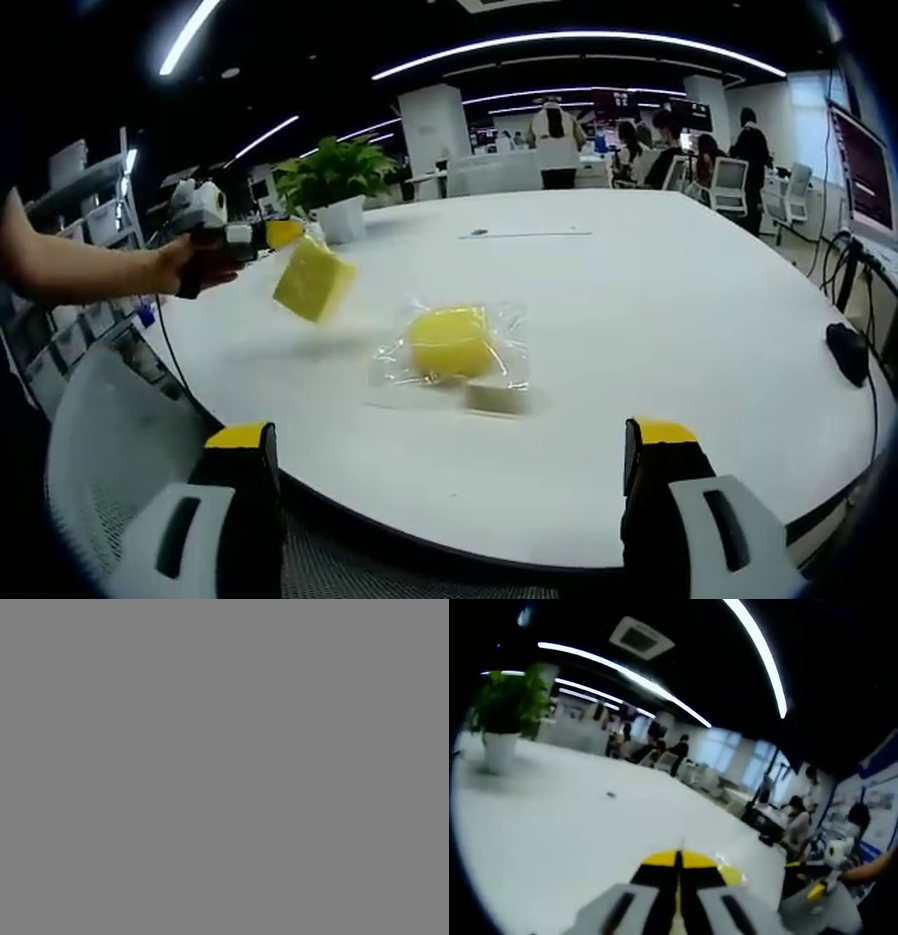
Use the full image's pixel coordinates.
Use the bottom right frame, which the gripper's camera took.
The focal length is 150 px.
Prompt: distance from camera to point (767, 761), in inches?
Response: 151.4 inches

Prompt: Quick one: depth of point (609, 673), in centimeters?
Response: 334.0 centimeters

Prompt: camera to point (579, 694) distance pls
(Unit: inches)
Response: 146.2 inches

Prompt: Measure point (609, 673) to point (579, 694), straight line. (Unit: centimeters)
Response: 148.8 centimeters

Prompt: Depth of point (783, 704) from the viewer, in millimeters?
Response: 1763 millimeters

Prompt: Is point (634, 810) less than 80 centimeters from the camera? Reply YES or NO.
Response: YES

